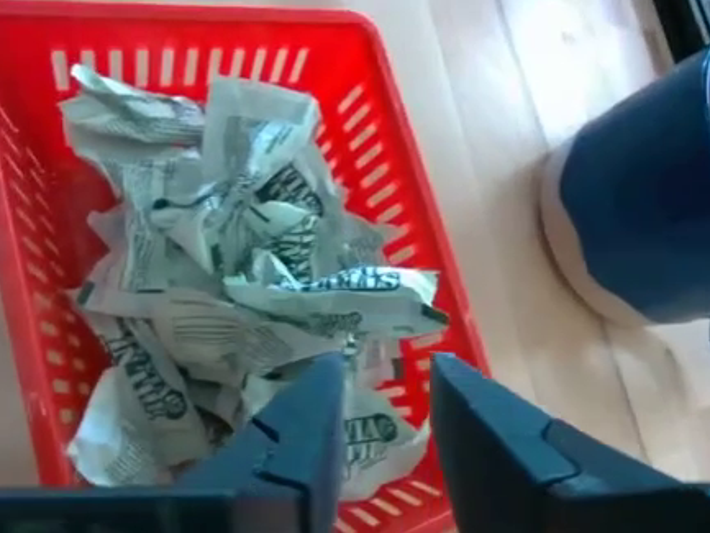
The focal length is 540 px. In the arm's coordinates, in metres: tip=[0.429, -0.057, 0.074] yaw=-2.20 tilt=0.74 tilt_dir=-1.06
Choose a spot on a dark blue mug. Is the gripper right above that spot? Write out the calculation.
Dark blue mug: pixel (705, 197)
Going straight down, the gripper lands at: (349, 395)
Gap right in the image ~ 0.124 m
Gap up in the image ~ 0.069 m
Image right, in the arm's axes = (cos(yaw), sin(yaw)) = (cos(-2.20), sin(-2.20)) = (-0.589, -0.808)
Image up, in the arm's axes = (-sin(yaw), cos(yaw)) = (0.808, -0.589)
Move = gap right * image right + gap up * image up = 0.124 * (-0.589, -0.808) + 0.069 * (0.808, -0.589) = (-0.017, -0.141) m
New position = tip + move = (0.429, -0.057) + (-0.017, -0.141) = (0.412, -0.198) m
Distance to move = sqrt((-0.017)**2 + (-0.141)**2) = 0.142 m
Lined up (within 0.02 m)? 0.142 >= 0.02, so no
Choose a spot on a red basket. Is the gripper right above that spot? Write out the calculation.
Red basket: pixel (159, 46)
Going straight down, the gripper lands at: (349, 395)
Gap right in the image ~ -0.055 m
Gap up in the image ~ 0.094 m
Image right, in the arm's axes = (cos(yaw), sin(yaw)) = (cos(-2.20), sin(-2.20)) = (-0.589, -0.808)
Image up, in the arm's axes = (-sin(yaw), cos(yaw)) = (0.808, -0.589)
Move = gap right * image right + gap up * image up = -0.055 * (-0.589, -0.808) + 0.094 * (0.808, -0.589) = (0.108, -0.011) m
New position = tip + move = (0.429, -0.057) + (0.108, -0.011) = (0.537, -0.068) m
Distance to move = sqrt(0.108**2 + (-0.011)**2) = 0.109 m
Lined up (within 0.02 m)? 0.109 >= 0.02, so no
